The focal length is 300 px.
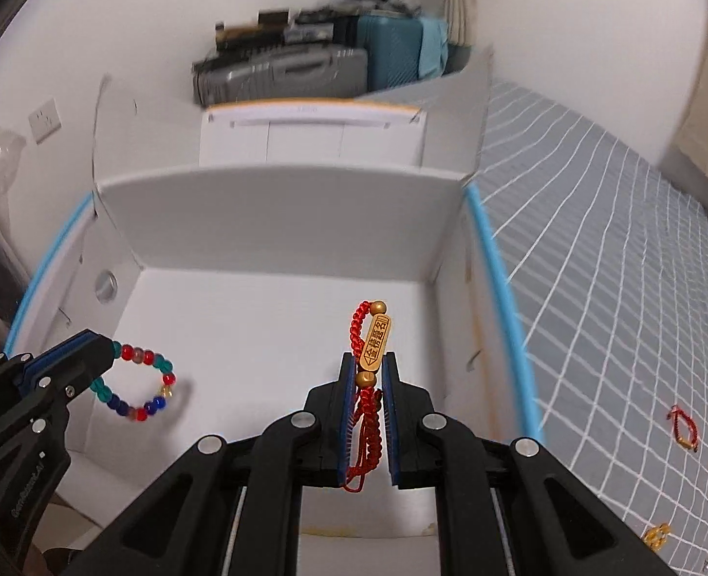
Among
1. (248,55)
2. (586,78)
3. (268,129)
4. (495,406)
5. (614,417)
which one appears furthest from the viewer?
(586,78)

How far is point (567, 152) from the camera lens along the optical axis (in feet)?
1.922

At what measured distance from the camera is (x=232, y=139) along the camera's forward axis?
0.393m

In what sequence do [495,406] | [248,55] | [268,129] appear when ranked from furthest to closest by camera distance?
[248,55] → [268,129] → [495,406]

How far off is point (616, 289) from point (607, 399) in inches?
7.67

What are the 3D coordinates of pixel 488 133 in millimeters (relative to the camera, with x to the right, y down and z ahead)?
(318, -374, 599)

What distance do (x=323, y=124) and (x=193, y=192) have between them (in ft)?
0.826

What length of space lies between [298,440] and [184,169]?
0.219 m

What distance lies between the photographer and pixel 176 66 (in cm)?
53.7

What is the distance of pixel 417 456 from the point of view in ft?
0.225

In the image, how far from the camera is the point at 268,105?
14.86 inches

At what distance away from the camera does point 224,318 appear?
259mm

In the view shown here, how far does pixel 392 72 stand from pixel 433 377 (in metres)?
0.909

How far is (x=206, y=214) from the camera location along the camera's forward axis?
23.0 centimetres

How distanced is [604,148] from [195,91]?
3.943ft

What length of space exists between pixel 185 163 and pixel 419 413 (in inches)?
17.64

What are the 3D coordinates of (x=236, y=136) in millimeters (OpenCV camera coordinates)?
(-182, -230, 392)

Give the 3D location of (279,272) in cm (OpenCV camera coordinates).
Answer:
(-7.3, -1.5, 28.7)

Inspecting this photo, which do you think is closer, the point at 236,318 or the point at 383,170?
the point at 383,170

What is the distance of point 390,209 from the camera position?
0.720 feet

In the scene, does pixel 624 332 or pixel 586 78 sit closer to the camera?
pixel 624 332

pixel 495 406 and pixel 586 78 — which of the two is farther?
pixel 586 78

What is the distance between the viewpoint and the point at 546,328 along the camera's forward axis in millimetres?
262
